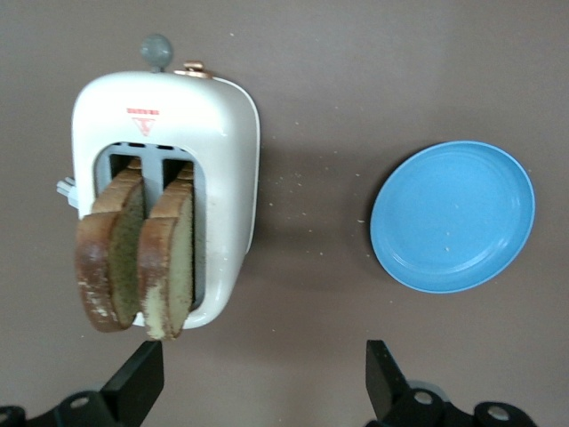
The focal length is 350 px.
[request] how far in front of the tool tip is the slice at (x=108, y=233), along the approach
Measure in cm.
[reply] 5.9 centimetres.
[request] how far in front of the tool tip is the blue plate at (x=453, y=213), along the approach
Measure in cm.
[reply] 27.7 centimetres.
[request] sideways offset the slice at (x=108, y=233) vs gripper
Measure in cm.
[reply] 10.4 centimetres left.
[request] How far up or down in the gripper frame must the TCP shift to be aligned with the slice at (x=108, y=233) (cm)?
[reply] 4.7 centimetres up.
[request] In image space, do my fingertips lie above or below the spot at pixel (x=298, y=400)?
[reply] Above.
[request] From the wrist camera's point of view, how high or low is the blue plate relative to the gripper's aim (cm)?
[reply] 4.2 centimetres up.
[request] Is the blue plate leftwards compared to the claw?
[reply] No.
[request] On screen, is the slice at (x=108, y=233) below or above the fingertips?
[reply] Above.
